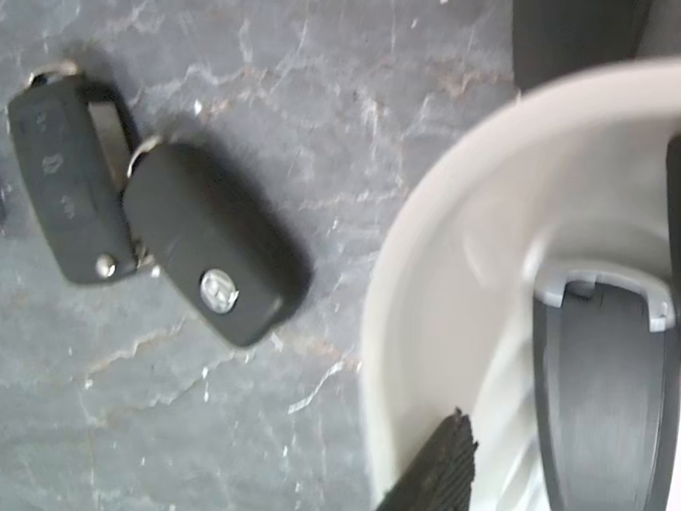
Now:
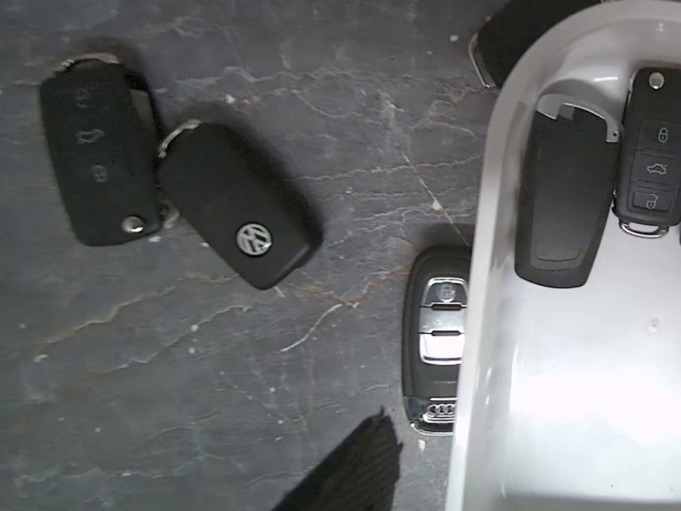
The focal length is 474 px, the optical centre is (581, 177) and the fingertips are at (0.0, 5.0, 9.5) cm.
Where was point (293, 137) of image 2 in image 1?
[267, 153]
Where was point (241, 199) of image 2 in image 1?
[199, 240]
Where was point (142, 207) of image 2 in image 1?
[112, 246]
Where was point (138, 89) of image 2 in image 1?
[102, 104]
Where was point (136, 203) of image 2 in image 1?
[106, 241]
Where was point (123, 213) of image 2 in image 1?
[96, 252]
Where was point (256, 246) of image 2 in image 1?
[220, 300]
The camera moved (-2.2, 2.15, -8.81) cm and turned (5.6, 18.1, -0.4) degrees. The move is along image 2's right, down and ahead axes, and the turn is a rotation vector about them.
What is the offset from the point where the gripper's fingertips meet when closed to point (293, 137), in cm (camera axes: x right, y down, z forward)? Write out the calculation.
Match in image 1: (267, 153)
Lens distortion: small
Corrected for the turn = (267, 153) rotated by (-5.6, -18.1, 0.4) degrees = (-17, 196)
Disparity in x = -17 − 293 = -310 px
Pixels from centre = -17 − 581 = -598 px
Depth = (focal length × move right − pixels from centre × move ahead) / disparity = (474 × (-2.2) − (-598) × (-8.81)) / (-310) = (-1042.8 − 5268.38) / (-310) = -6311.18 / (-310) = 20.4 cm
Right of the camera = (x − centre x) × depth / focal length = (293 − 581) × 20.4 / 474 = -12.4 cm
Down from the camera = (y − centre y) × depth / focal length = (137 − 177) × 20.4 / 474 = -1.7 cm
From the fingertips = (right, down, depth) − fingertips = (-12.4, -1.7, 20.4) − (0.0, 5.0, 9.5) = (-12.4, -6.7, 10.9) cm
Between the fingers? no
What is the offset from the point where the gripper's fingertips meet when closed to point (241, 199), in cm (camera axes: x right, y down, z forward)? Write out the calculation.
Match in image 1: (199, 240)
Lens distortion: small
Corrected for the turn = (199, 240) rotated by (-5.6, -18.1, 0.4) degrees = (-165, 322)
Disparity in x = -165 − 241 = -406 px
Pixels from centre = -165 − 581 = -746 px
Depth = (focal length × move right − pixels from centre × move ahead) / disparity = (474 × (-2.2) − (-746) × (-8.81)) / (-406) = (-1042.8 − 6572.26) / (-406) = -7615.06 / (-406) = 18.8 cm
Right of the camera = (x − centre x) × depth / focal length = (241 − 581) × 18.8 / 474 = -13.5 cm
Down from the camera = (y − centre y) × depth / focal length = (199 − 177) × 18.8 / 474 = 0.9 cm
From the fingertips = (right, down, depth) − fingertips = (-13.5, 0.9, 18.8) − (0.0, 5.0, 9.5) = (-13.5, -4.1, 9.3) cm
Between the fingers? no
